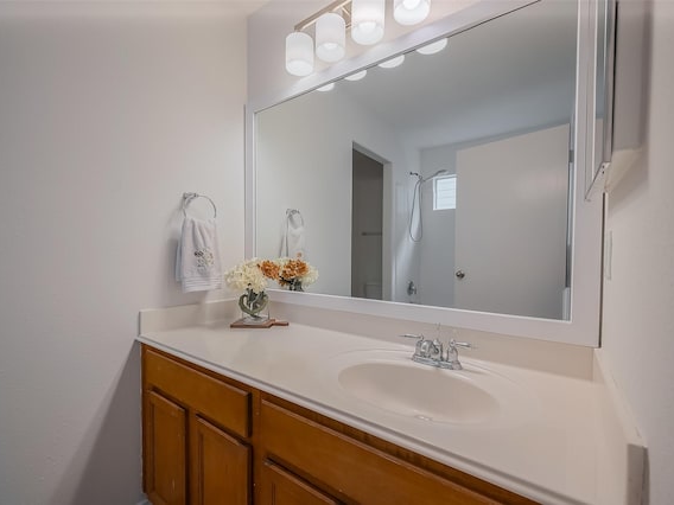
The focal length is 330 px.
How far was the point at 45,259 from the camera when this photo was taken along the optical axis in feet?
3.85

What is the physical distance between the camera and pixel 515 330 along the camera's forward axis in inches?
39.8

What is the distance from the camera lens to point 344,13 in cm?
141

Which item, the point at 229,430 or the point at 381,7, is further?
the point at 381,7

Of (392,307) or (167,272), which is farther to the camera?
(167,272)

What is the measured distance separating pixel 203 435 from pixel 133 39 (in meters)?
1.55

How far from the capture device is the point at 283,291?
1682 millimetres

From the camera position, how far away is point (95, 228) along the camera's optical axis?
4.21 feet

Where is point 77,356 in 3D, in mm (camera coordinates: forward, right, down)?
(1255, -969, 388)

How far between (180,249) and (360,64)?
1097 mm

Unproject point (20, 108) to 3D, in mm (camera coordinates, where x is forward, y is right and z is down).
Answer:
(1120, -1053, -480)

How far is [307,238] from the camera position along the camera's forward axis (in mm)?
1645

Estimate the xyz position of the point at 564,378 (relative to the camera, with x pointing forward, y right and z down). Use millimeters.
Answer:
(923, 629, 350)

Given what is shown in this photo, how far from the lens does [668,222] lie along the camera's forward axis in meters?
0.38

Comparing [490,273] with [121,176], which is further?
[121,176]

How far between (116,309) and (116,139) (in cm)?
68

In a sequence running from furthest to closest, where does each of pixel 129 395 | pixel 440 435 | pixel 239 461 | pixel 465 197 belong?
pixel 129 395 > pixel 465 197 > pixel 239 461 > pixel 440 435

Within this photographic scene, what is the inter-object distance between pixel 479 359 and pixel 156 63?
5.70ft

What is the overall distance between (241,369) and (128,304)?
71 centimetres

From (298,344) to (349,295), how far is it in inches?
12.3

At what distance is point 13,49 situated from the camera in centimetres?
111

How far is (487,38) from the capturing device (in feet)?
3.57

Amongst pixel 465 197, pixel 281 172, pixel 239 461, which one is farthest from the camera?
pixel 281 172
